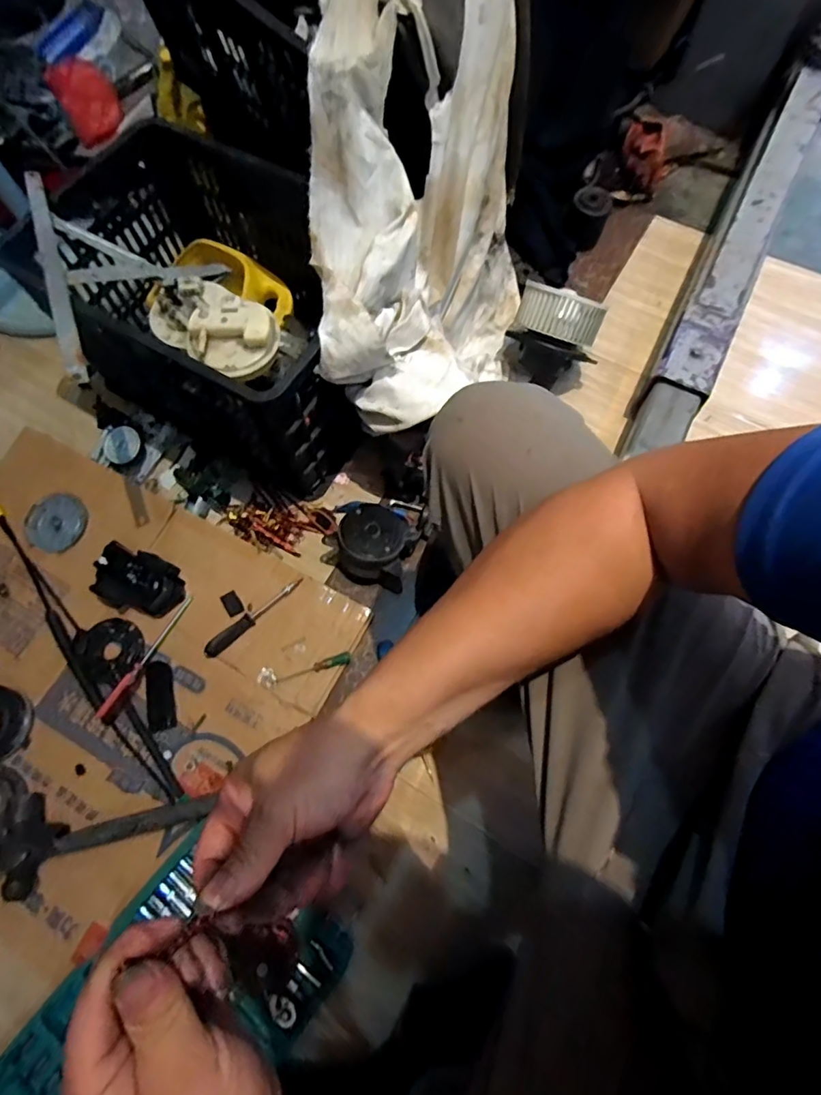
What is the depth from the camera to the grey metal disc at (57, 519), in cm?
85.6
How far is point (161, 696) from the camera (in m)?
0.766
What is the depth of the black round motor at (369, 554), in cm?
80.3
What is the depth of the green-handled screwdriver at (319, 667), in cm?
76.6
